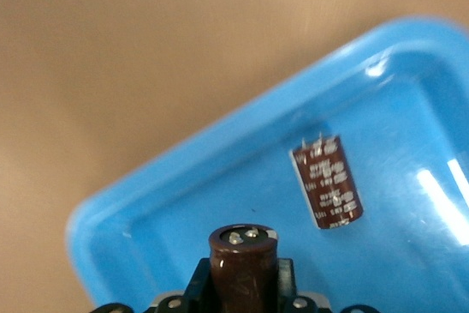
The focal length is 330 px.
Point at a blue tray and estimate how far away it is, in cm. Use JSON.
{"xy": [439, 252], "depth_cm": 19.5}
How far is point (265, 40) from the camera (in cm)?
19.9
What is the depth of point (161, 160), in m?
0.188
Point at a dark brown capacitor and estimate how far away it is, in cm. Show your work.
Location: (321, 165)
Edges: (313, 142), (342, 225)
Size in pixels = sqrt((342 - 313)^2 + (225 - 142)^2) = 88 px
Real size: about 4.6 cm
Distance from the camera = focal length * real size / size in pixels = 330 * 4.6 / 88 = 17.2 cm
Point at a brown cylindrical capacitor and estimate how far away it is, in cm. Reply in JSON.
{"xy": [243, 249], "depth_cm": 13.2}
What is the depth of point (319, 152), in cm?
17.1
